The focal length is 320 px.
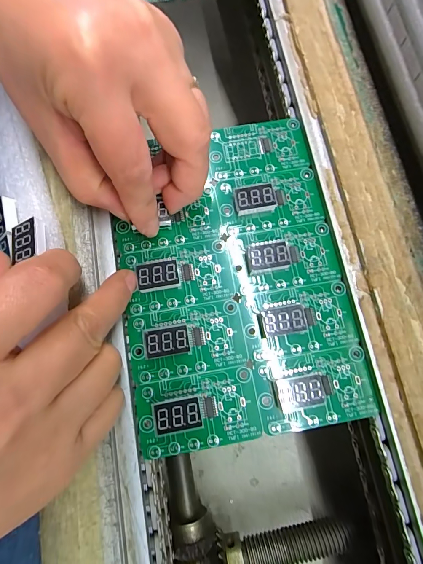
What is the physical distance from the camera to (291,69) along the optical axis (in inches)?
8.30

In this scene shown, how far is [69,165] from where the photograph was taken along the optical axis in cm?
14.8

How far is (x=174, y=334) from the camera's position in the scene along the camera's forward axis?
166 millimetres

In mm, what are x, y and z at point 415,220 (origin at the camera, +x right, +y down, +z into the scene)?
(114, -35, 177)

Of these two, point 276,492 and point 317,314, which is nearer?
point 317,314

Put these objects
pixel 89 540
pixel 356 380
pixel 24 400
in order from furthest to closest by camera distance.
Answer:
pixel 356 380, pixel 89 540, pixel 24 400

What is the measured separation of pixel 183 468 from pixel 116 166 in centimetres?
20.1

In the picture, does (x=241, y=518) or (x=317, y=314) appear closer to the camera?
(x=317, y=314)

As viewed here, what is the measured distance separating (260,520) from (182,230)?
0.23m

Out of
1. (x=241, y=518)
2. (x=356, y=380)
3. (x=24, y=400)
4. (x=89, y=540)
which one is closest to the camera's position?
(x=24, y=400)

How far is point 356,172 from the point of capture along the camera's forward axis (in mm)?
186

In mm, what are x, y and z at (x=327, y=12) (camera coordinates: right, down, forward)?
(78, -180, 212)

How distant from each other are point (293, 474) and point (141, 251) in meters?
0.22

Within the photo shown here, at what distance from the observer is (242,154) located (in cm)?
20.0

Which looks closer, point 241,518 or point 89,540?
point 89,540

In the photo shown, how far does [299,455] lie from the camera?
0.26 metres

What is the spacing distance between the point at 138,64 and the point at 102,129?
27 mm

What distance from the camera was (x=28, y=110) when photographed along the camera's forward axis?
138 mm

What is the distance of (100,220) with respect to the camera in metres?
0.18

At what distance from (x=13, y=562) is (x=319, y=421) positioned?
0.32 metres

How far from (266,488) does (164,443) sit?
142mm

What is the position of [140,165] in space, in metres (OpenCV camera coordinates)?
(-0.030, -0.049, 0.134)

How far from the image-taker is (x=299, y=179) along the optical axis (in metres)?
0.20
